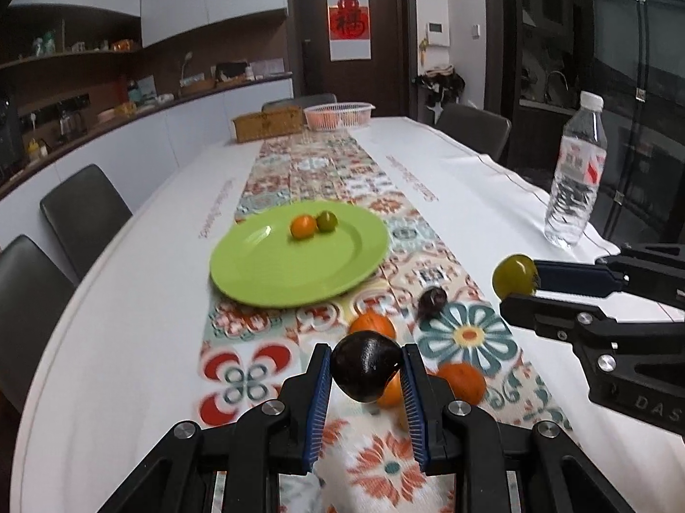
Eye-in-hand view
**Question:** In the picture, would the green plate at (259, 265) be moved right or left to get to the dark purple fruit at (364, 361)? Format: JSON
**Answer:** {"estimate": "right"}

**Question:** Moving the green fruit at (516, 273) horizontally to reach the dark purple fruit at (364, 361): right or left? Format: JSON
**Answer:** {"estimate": "left"}

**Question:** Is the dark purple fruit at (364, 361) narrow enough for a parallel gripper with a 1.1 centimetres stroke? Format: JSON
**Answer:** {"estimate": false}

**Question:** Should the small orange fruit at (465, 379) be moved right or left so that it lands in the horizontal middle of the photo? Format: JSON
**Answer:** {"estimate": "left"}

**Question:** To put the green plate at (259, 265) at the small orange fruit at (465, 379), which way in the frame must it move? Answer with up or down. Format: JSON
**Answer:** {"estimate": "down"}

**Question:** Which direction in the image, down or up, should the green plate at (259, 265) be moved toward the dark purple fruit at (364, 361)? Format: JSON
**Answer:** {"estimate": "down"}

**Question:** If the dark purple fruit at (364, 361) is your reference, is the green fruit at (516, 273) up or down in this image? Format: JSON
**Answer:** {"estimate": "up"}

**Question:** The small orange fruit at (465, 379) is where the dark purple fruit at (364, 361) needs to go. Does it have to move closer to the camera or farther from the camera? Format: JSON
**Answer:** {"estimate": "farther"}

